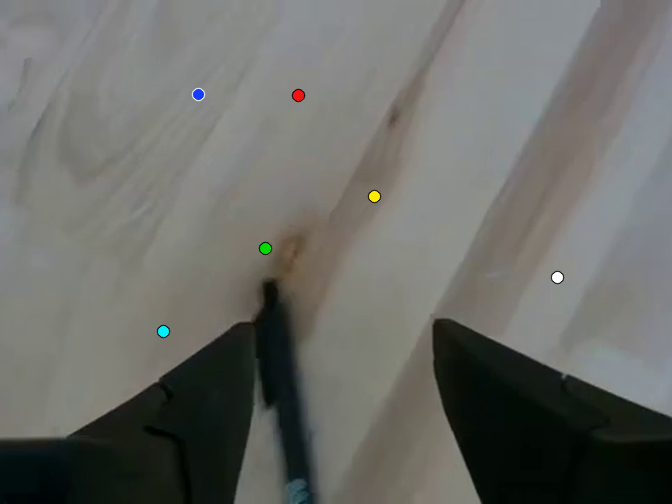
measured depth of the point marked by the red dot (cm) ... 15
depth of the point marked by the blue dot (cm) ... 14
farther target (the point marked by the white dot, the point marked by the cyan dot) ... point marked by the white dot
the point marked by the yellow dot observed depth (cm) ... 16
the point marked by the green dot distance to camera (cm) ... 15
